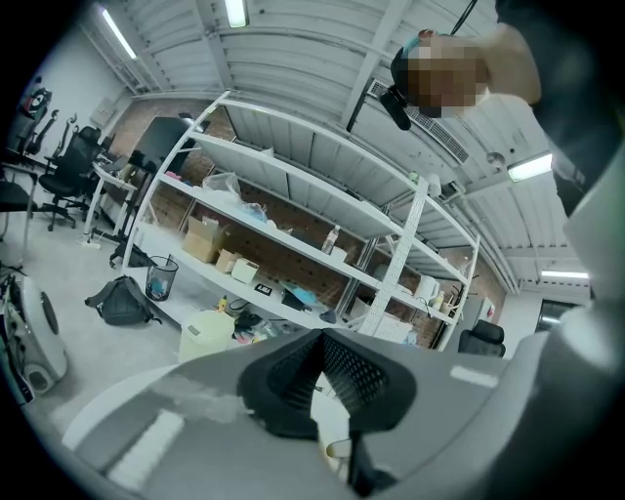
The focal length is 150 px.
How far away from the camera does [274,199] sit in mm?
1489

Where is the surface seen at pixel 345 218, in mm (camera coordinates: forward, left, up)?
(1305, -264, 320)

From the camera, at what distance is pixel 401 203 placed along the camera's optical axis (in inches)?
51.45

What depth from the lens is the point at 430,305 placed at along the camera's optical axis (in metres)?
1.198

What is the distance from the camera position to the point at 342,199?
0.927 metres

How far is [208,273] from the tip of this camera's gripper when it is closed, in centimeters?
98.5

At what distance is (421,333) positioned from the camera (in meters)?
1.747

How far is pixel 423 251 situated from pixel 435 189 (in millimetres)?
674

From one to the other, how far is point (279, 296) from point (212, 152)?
141.1cm

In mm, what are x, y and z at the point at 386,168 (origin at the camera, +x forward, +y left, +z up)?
(970, -533, 648)

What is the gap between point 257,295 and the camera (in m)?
0.891

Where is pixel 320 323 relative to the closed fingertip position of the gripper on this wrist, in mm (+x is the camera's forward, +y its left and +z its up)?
(834, -24, -425)

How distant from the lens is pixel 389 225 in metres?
0.969

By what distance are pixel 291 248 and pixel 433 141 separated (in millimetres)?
1917

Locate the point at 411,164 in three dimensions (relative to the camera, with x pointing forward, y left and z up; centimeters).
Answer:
(147.5, -118.1, 110.3)

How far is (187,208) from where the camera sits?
1324 millimetres

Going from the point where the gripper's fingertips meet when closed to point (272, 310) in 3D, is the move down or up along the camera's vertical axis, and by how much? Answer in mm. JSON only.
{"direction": "down", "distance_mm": 300}

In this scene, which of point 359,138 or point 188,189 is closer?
point 188,189

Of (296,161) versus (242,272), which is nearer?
(242,272)

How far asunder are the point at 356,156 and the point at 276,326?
1594 millimetres

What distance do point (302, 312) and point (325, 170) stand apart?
1.368 m

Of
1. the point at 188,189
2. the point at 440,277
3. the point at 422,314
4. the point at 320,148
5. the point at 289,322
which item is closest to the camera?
the point at 188,189

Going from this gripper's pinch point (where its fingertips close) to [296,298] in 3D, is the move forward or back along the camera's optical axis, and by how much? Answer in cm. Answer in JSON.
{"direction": "forward", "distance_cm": 86.6}

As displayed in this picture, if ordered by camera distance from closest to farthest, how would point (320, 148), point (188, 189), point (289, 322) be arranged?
1. point (188, 189)
2. point (320, 148)
3. point (289, 322)

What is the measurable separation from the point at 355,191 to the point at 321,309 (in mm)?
1278

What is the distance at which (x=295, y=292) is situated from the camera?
0.970 metres
